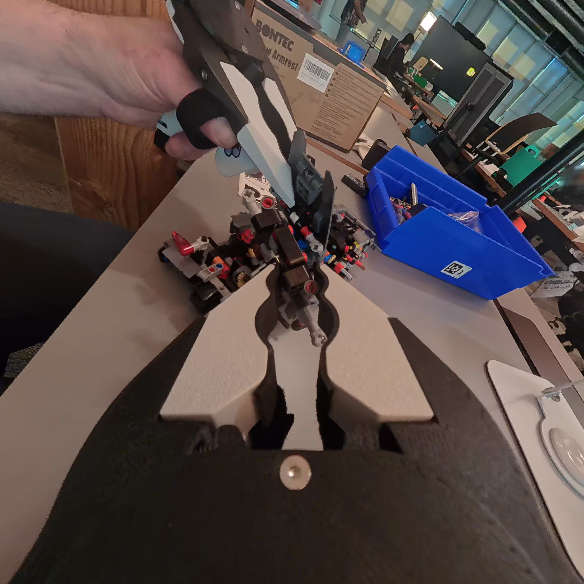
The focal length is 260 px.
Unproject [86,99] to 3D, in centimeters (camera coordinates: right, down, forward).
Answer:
(-16.5, -15.5, 21.6)

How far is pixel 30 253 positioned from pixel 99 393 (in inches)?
10.53

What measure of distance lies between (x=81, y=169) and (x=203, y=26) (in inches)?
22.26

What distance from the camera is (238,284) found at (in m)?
0.206

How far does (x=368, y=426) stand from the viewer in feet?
0.198

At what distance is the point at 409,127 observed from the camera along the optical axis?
4.423 feet

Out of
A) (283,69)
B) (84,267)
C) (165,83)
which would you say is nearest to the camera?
(165,83)

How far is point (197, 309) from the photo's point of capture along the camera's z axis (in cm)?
22.3

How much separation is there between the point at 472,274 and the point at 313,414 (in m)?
0.392

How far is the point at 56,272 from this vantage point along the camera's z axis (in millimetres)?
331

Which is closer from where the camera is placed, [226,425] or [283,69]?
[226,425]

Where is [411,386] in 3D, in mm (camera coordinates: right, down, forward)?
(32, 25, 69)

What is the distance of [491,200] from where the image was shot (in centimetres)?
215.1

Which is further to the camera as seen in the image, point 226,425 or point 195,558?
point 226,425

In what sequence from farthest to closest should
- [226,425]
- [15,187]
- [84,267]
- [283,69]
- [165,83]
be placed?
[15,187] → [283,69] → [84,267] → [165,83] → [226,425]

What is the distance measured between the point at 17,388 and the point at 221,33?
0.252m

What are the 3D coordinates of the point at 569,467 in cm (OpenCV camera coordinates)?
(31.7, 20.2, 29.2)

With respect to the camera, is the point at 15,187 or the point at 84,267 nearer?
the point at 84,267

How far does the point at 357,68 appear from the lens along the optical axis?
0.496 m

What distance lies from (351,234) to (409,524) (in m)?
0.279

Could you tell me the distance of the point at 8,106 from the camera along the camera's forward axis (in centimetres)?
21.7

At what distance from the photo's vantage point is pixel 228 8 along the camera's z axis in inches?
7.54

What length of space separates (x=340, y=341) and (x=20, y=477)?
17.5 centimetres
